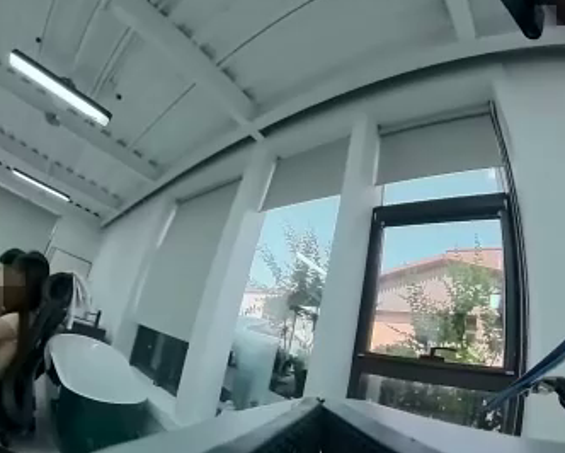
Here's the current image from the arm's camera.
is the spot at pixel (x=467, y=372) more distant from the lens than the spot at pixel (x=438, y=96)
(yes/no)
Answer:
No
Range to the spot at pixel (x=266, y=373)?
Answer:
1.62 m
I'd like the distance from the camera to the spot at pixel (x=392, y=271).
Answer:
1.33 m
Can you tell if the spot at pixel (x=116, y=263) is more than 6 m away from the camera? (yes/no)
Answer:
No
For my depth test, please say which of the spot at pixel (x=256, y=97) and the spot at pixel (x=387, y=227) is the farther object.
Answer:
The spot at pixel (x=256, y=97)
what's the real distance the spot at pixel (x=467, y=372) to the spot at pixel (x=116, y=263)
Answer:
4.05 m
